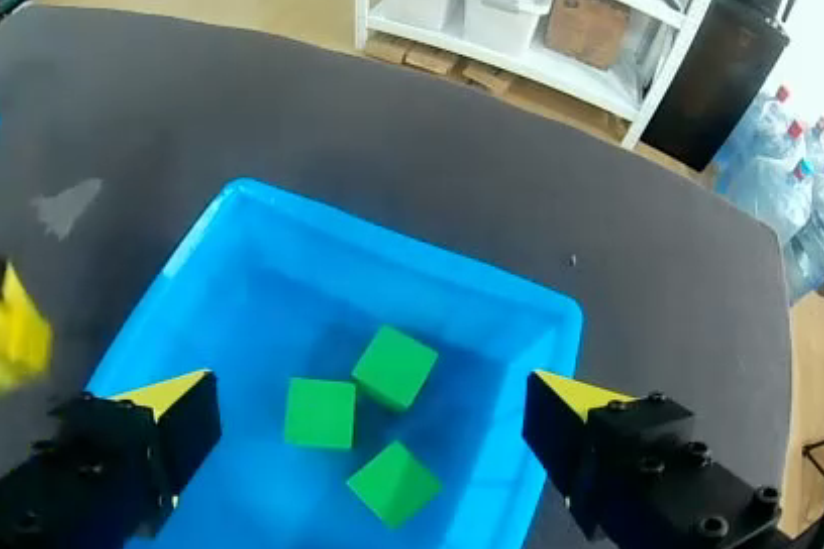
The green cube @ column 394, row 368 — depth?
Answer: Around 0.184 meters.
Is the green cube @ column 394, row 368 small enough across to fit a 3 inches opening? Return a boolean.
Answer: True
